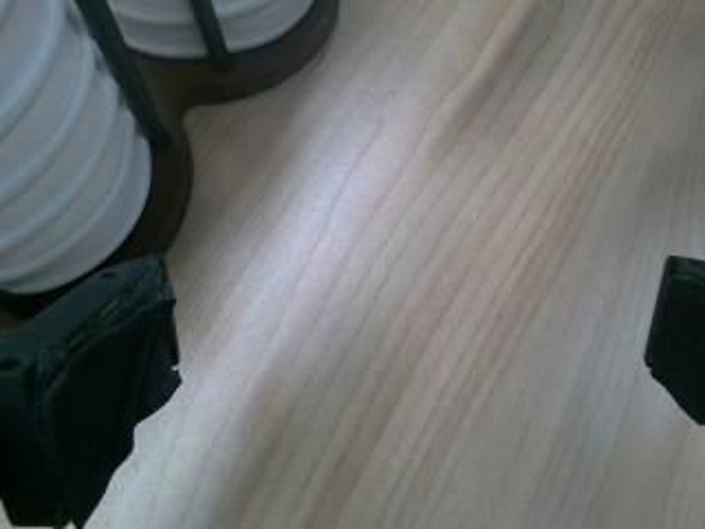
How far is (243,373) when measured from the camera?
14.6 centimetres

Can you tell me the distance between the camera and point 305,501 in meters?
0.135

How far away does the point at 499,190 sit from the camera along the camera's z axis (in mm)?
172

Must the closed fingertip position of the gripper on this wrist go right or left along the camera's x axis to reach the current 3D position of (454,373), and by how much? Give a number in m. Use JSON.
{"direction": "right", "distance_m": 0.020}

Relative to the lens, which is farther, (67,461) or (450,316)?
(450,316)

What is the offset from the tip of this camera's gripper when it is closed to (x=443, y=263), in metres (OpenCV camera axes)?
(0.019, -0.002, 0.050)

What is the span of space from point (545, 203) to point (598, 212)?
0.020 meters

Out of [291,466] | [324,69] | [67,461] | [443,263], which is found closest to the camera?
[67,461]

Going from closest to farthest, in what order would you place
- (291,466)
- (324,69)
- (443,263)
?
(291,466) → (443,263) → (324,69)

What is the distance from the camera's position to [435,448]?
14.2 centimetres

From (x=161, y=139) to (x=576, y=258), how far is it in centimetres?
14.5

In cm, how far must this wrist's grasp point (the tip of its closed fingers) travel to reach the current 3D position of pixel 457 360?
5.3

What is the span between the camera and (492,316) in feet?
0.513

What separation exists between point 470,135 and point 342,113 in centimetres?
4.9

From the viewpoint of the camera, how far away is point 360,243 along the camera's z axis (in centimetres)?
16.3

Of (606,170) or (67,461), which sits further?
(606,170)

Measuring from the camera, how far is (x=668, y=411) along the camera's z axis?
0.490 ft

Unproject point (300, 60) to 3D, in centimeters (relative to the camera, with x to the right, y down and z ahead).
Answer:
(-1.9, -7.6, 17.9)

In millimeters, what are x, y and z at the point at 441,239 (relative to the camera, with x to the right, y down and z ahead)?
(31, -9, 165)

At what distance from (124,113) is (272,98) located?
61 mm

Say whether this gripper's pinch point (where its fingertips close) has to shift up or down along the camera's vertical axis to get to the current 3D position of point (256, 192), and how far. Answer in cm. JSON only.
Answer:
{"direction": "up", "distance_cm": 2.7}

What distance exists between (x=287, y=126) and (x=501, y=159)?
0.263 ft

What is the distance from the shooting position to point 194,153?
171mm

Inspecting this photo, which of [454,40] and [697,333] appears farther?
[454,40]

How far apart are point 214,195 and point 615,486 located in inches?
6.19

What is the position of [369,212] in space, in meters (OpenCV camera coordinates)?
(0.006, -0.018, 0.167)

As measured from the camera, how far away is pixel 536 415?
0.146 meters
